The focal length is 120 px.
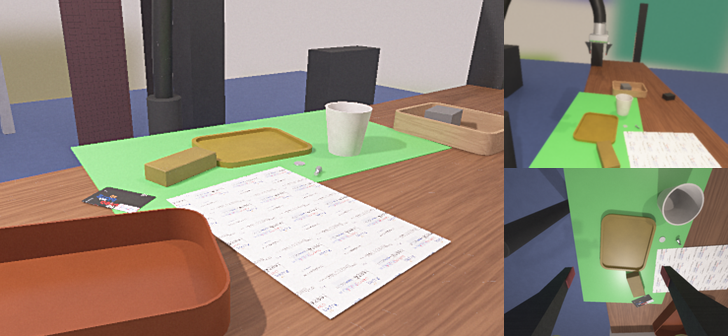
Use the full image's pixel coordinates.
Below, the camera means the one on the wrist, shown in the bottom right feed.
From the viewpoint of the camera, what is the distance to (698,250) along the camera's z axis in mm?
396

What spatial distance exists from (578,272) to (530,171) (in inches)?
41.69

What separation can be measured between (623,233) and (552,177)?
97.7 cm

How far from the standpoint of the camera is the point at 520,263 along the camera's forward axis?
142.8 cm

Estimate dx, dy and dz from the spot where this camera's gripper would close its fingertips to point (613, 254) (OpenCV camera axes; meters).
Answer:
(-0.008, -0.005, 0.315)

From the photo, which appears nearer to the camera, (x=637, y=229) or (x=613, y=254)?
(x=637, y=229)

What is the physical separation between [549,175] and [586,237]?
0.932m

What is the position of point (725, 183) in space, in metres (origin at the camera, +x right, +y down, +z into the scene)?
(0.273, -0.171, 0.299)

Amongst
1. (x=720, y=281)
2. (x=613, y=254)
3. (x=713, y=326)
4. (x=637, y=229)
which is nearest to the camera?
(x=713, y=326)

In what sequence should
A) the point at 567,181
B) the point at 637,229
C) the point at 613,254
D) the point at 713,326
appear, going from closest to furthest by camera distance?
the point at 713,326 < the point at 567,181 < the point at 637,229 < the point at 613,254

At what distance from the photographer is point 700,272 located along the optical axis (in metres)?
0.445

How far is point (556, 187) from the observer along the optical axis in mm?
1009

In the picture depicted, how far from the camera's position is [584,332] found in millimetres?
2248

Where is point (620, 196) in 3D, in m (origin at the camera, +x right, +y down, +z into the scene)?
(0.012, -0.146, 0.314)

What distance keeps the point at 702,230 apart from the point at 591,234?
0.338m

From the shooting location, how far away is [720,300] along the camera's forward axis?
529 millimetres

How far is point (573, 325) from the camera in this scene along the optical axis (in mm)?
2119

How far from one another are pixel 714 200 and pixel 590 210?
0.333 m

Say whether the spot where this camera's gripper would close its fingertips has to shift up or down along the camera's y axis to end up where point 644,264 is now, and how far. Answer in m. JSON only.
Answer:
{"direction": "down", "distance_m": 0.029}

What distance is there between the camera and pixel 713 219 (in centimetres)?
34.5

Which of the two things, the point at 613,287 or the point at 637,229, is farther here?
the point at 613,287

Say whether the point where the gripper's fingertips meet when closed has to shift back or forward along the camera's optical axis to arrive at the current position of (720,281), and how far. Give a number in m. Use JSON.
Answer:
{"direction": "forward", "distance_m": 0.378}

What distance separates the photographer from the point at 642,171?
286mm

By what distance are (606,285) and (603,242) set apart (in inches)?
7.61

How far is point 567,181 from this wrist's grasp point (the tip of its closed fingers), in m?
0.306

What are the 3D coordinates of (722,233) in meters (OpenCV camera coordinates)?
(0.326, -0.056, 0.368)
